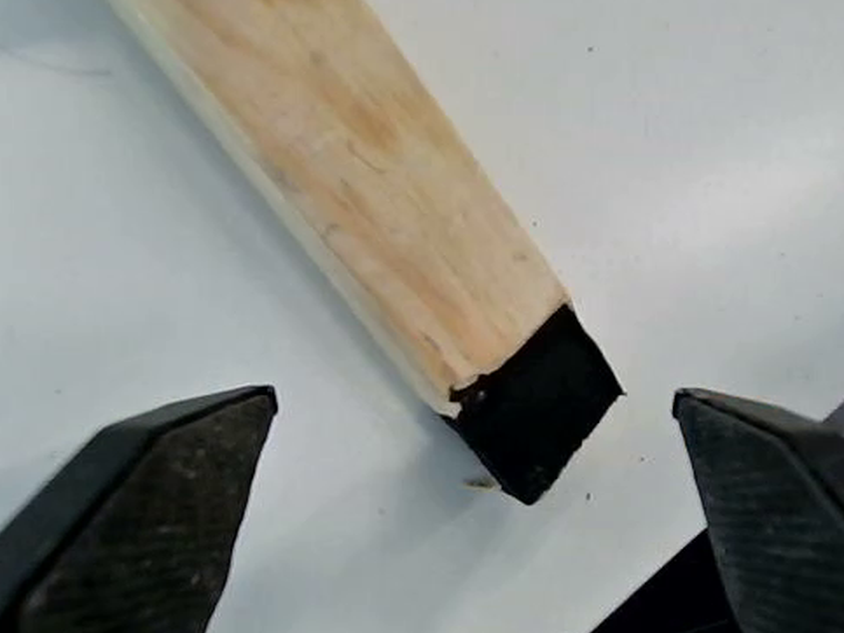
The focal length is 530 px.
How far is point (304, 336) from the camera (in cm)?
11.4
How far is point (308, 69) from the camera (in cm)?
10.6
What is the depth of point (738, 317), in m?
0.16
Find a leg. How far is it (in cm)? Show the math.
Location: (324, 154)
Edge pixels: (271, 204), (422, 85)
Size in pixels = √((422 − 271)² + (204 − 85)²) = 192 px
Physical size ≈ 4.2 cm
Distance = focal length × physical size / size in pixels = 530 × 4.2 / 192 = 11.6 cm
